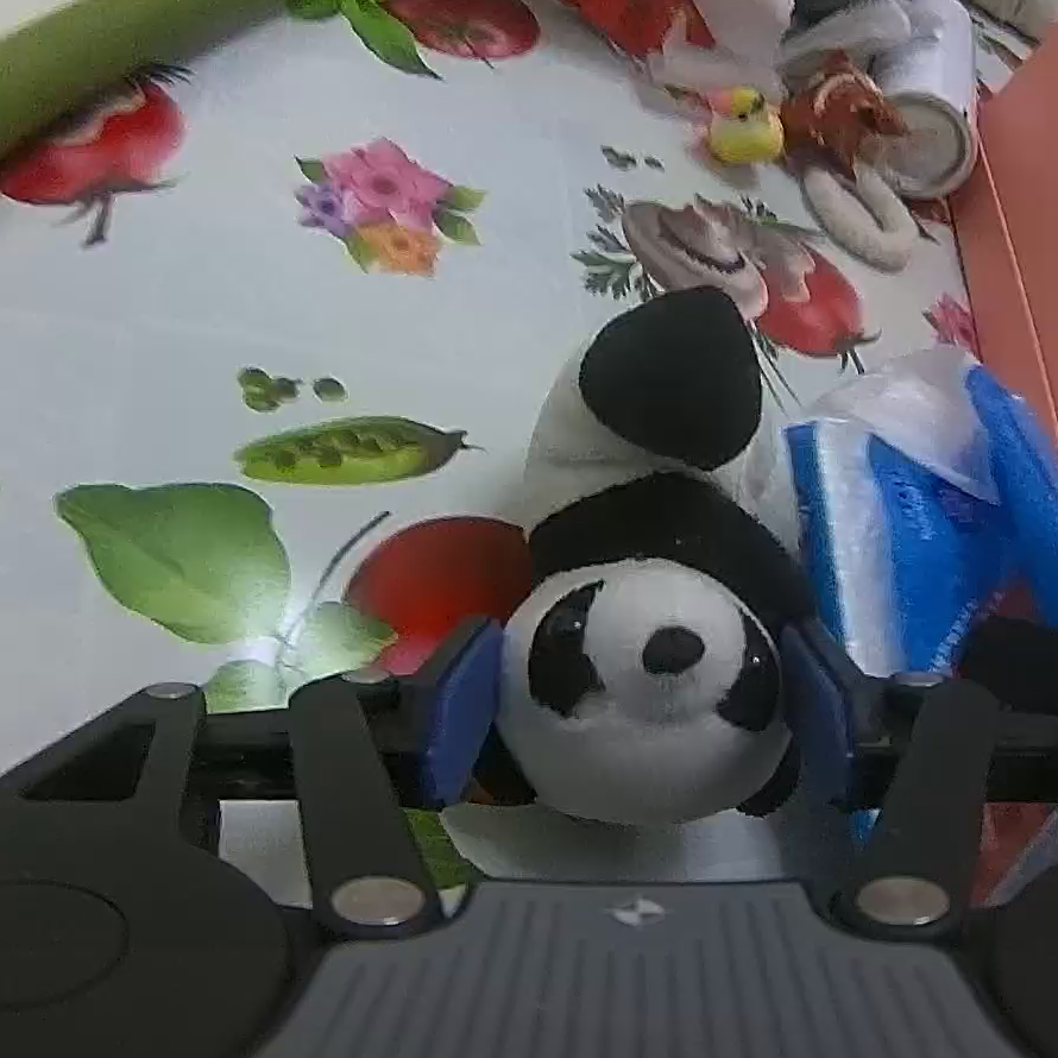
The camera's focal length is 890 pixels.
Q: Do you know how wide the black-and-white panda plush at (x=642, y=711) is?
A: approximately 51 mm
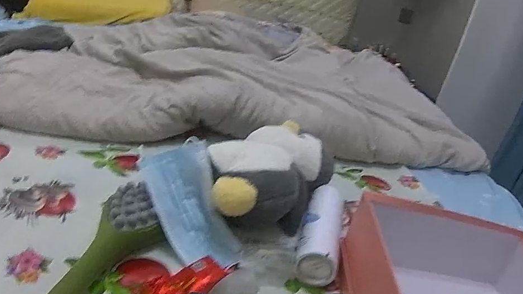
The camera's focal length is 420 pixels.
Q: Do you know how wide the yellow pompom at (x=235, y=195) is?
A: approximately 57 mm
